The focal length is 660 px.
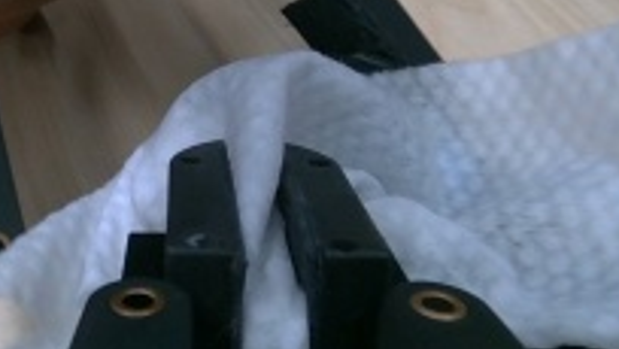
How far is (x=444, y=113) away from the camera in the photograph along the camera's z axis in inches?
4.25

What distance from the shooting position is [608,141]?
9.2 cm

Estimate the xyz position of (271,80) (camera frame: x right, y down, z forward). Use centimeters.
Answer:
(-0.6, -1.3, 9.5)

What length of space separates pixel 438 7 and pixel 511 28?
1.9 centimetres

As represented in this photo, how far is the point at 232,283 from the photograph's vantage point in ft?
0.23

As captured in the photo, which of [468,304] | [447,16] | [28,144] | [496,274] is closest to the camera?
[468,304]

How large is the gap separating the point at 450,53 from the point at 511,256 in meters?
0.10

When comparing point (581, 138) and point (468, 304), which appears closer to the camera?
point (468, 304)

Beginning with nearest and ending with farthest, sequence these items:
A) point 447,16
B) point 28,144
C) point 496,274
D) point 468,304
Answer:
point 468,304 < point 496,274 < point 28,144 < point 447,16

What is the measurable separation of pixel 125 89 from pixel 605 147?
117 millimetres

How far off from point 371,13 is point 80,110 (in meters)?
0.08

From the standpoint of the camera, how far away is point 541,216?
92mm

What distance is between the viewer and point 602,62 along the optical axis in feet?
0.30

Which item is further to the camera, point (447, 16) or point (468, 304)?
point (447, 16)

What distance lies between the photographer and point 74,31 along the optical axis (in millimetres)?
181

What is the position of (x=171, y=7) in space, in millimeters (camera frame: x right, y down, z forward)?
(-40, -49, 186)

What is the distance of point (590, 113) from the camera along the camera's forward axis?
9.4 centimetres

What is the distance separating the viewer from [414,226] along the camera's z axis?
3.66 inches

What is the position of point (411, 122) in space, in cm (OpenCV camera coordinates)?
(1.6, -0.8, 11.0)

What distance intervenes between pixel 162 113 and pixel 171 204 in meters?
0.09

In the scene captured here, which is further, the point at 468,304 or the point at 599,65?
the point at 599,65

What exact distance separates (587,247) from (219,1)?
13.0cm

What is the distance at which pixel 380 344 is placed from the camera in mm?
66
